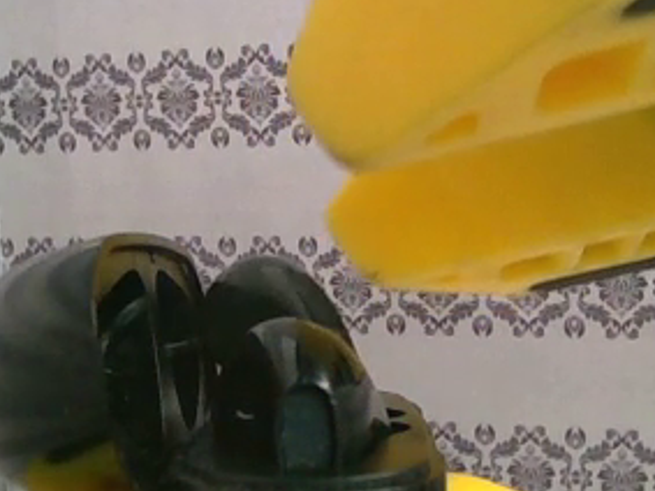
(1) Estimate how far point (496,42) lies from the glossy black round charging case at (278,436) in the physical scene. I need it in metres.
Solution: About 0.040 metres, straight-line.
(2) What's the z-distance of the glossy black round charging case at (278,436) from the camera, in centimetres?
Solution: It's 7.3 centimetres away.
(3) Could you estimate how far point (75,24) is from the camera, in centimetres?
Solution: That's 64.8 centimetres.
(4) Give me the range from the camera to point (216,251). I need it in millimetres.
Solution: 657 millimetres, roughly.
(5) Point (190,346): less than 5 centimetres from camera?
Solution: nope
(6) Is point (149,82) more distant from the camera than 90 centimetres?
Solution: nope
